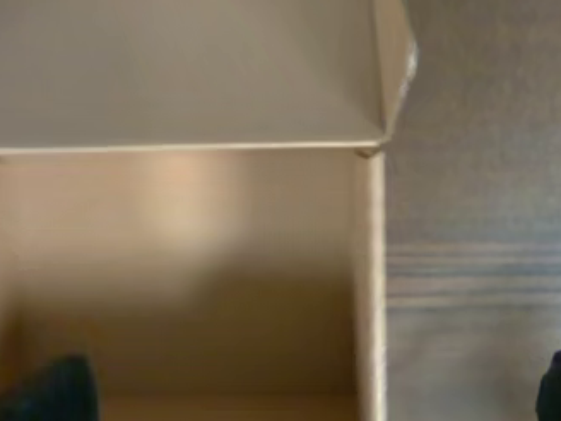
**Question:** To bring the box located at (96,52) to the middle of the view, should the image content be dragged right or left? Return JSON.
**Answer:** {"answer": "right"}

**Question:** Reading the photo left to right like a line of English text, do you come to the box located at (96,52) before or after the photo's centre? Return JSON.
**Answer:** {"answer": "before"}

